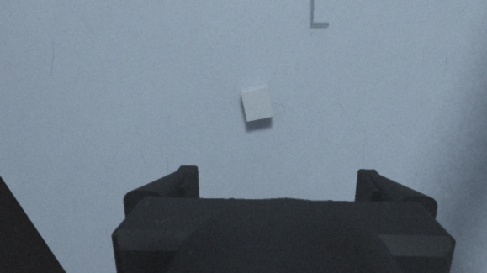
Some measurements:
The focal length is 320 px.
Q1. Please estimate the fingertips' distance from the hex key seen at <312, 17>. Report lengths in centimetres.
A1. 17.2 cm

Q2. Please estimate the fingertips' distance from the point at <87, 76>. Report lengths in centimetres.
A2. 21.5 cm

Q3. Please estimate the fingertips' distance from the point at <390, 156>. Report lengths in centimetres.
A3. 19.4 cm

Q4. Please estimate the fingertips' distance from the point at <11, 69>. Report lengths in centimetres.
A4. 26.4 cm

